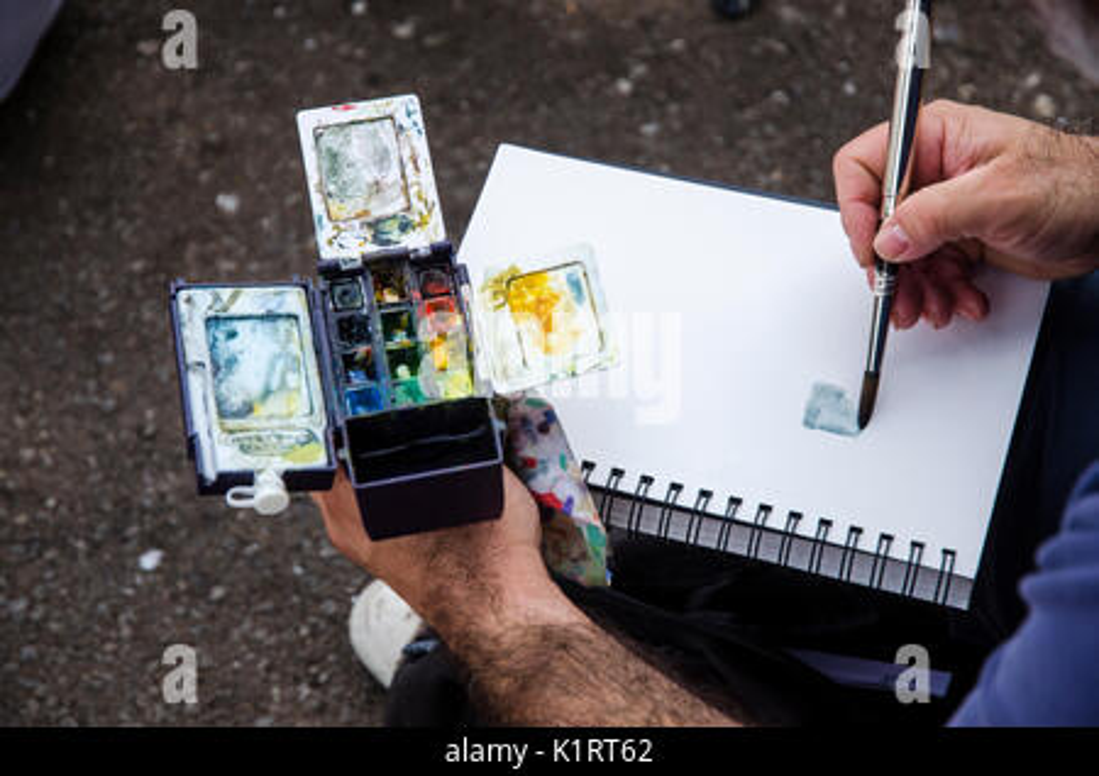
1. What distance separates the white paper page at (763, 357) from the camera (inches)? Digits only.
28.9
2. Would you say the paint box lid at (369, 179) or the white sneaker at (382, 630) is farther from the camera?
white sneaker
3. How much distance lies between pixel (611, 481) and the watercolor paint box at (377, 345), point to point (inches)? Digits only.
4.9
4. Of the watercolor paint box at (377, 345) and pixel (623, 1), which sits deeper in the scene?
pixel (623, 1)
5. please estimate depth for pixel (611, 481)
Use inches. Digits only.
28.1
